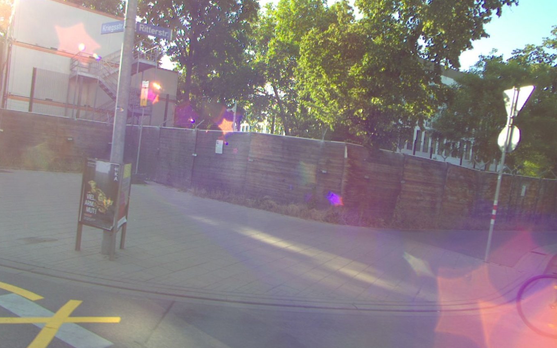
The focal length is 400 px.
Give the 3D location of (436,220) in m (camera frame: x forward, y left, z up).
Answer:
(13.66, -5.23, -1.48)

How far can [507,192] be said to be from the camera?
1682 cm

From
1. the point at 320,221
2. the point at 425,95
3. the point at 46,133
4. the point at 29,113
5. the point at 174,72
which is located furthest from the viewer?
the point at 174,72

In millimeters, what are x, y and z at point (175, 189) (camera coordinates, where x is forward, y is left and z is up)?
(14366, 3701, -551)

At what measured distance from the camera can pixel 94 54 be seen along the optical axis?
23592mm

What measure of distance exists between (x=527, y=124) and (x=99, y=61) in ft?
69.2

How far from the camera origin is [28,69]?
853 inches

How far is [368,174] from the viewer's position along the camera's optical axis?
11.8 metres

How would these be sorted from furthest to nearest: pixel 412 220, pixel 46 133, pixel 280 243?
pixel 46 133
pixel 412 220
pixel 280 243

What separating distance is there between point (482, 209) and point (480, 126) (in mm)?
4736

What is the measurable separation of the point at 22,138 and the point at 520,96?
1678 centimetres

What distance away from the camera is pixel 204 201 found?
1214 cm

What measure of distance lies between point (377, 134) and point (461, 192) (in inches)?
206

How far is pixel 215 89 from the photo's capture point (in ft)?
134

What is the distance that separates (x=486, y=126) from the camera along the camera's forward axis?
18560 millimetres

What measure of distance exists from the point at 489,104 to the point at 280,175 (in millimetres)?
11424

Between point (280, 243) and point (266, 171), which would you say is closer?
point (280, 243)

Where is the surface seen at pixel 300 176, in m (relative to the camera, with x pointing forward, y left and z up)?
(11.88, -0.63, -0.08)

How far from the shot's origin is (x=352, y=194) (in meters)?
11.6

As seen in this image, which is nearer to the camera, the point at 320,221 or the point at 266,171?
the point at 320,221

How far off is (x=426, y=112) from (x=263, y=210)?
6.74 m

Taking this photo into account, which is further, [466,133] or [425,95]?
[466,133]

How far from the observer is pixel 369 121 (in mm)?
11423
